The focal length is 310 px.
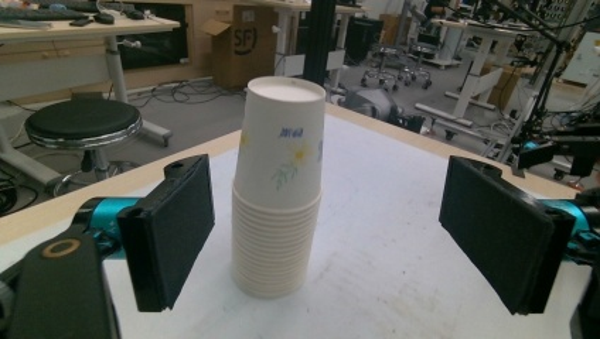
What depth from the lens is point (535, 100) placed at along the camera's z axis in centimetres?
151.1

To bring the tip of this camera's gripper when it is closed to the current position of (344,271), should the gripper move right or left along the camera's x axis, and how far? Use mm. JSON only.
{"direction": "right", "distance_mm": 35}

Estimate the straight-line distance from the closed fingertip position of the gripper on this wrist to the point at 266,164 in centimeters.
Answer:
9.9

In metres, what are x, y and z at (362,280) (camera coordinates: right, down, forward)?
(0.061, 0.109, 0.300)

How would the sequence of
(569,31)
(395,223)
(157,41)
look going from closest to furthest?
(395,223)
(569,31)
(157,41)

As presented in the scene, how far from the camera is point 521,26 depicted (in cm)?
134.7

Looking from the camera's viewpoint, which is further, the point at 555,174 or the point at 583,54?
the point at 583,54

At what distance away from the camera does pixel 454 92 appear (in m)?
3.385

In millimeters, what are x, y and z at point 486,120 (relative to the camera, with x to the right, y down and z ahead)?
(1633, -425, 2681)

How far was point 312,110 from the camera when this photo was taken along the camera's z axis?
195mm

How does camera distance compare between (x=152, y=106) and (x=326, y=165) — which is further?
(x=152, y=106)

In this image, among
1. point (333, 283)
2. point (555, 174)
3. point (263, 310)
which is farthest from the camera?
point (555, 174)

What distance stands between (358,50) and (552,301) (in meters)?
4.175

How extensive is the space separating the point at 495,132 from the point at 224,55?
227.8cm

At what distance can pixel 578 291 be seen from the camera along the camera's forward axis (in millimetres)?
319

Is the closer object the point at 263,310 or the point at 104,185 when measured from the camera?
the point at 263,310

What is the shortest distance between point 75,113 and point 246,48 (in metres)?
1.711

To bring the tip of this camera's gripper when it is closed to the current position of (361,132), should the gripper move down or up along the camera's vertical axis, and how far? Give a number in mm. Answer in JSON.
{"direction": "up", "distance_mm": 81}

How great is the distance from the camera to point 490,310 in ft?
0.941

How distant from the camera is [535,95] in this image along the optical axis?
4.965ft

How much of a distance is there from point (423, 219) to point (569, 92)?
492.8 centimetres

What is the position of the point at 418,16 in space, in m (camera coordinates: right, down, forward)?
(1.599, -2.077, 4.136)

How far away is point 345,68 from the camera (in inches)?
140.14

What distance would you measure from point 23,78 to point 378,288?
1774 mm

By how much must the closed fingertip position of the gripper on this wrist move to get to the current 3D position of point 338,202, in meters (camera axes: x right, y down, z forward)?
(0.041, 0.036, 0.288)

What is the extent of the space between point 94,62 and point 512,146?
2241 millimetres

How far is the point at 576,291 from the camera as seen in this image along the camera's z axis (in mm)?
319
